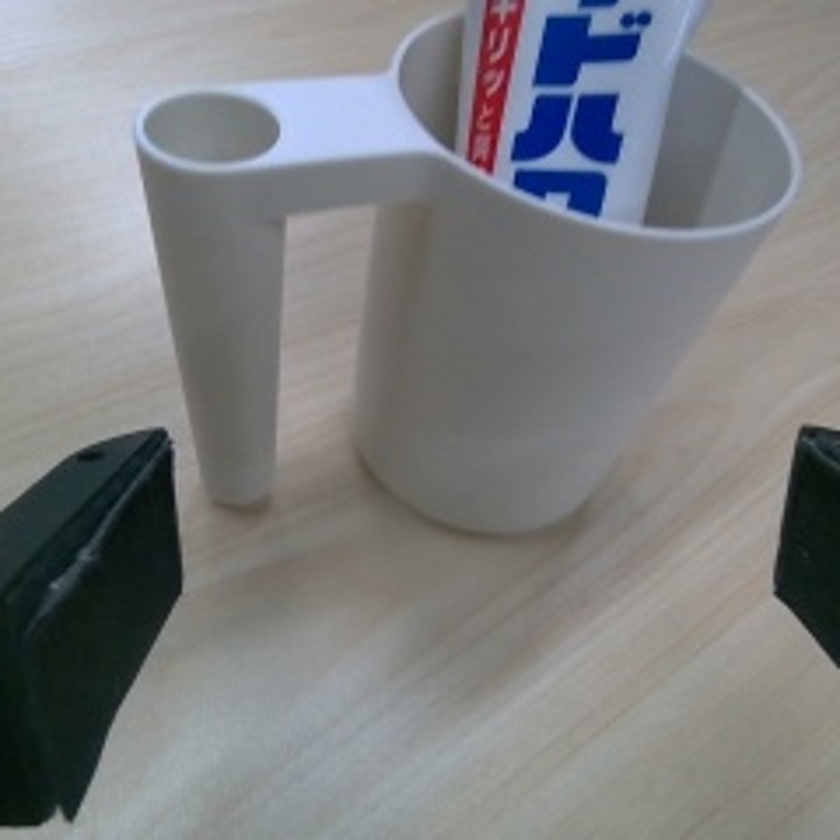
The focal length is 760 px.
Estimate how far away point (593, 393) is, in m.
0.146
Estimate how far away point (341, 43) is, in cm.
33.8
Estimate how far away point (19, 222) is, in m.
0.236
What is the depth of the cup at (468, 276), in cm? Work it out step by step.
Actual span ≈ 10.5 cm
Opposite edges: (172, 334), (783, 216)
Span in the image = √((783 − 172)² + (334 − 216)²) = 622 px
Depth = focal length × actual span / span in the image = 760 × 10.5 / 622 = 12.8 cm
